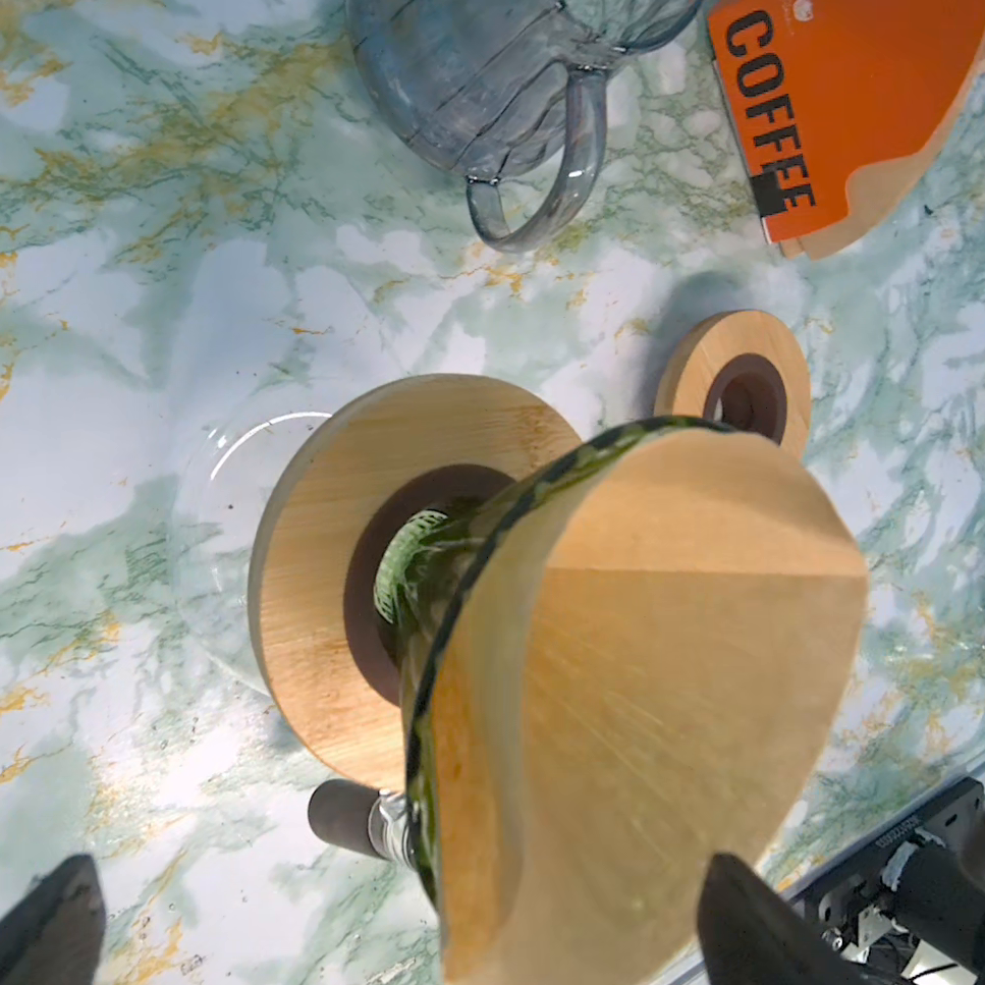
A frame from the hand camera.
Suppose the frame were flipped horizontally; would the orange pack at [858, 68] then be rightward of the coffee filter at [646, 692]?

no

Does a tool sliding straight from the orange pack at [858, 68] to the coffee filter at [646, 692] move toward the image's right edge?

no

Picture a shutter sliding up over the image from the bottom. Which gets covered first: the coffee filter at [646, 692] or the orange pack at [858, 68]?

the coffee filter

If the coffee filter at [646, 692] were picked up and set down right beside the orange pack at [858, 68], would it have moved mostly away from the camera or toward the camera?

away from the camera

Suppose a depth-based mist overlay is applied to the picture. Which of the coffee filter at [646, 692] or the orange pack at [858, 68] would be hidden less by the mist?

the coffee filter

